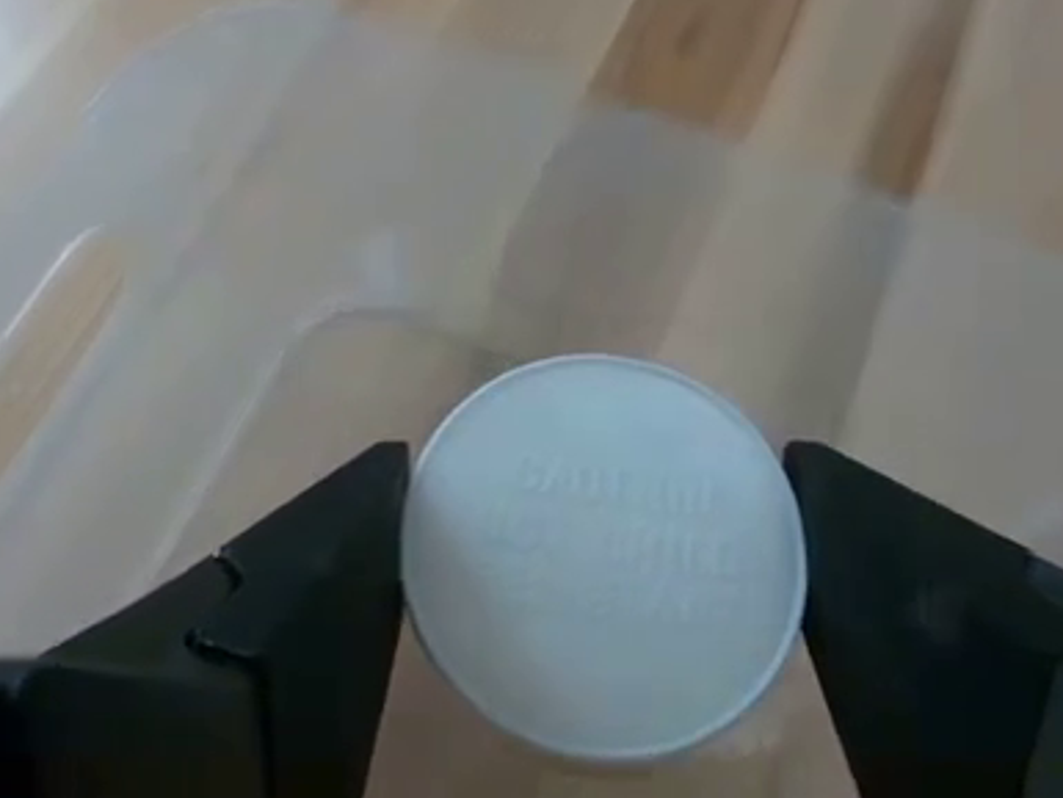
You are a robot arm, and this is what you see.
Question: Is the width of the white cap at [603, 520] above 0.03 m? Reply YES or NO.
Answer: YES

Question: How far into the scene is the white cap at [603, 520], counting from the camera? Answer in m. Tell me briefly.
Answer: 0.095 m.

